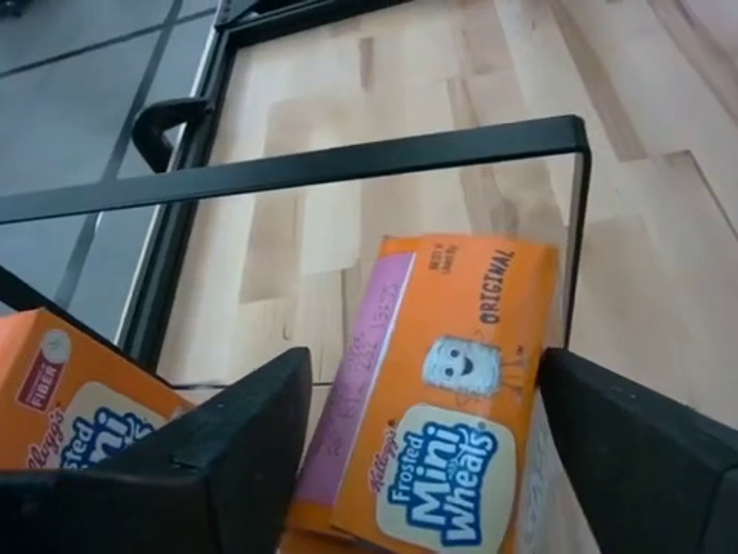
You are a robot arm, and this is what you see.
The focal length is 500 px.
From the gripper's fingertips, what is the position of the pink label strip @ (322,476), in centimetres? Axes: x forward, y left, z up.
(-1.9, 2.1, -1.6)

